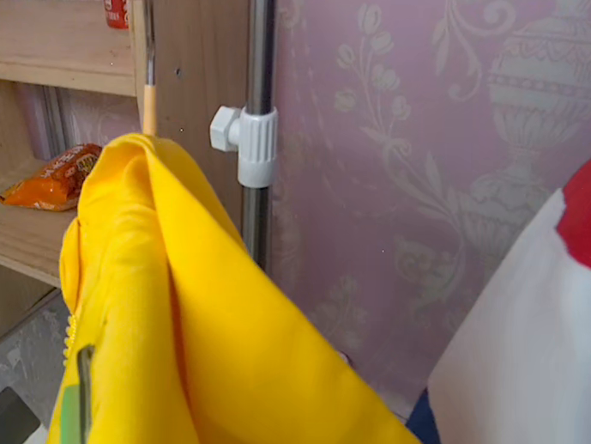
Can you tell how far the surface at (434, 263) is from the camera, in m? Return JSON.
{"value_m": 0.652}
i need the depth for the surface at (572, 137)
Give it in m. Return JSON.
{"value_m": 0.547}
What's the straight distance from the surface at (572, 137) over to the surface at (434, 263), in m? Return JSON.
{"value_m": 0.163}
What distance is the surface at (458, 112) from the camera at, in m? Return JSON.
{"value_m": 0.578}
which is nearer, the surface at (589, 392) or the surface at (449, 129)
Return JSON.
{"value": "surface at (589, 392)"}
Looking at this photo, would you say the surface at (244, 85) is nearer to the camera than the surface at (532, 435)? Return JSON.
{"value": false}
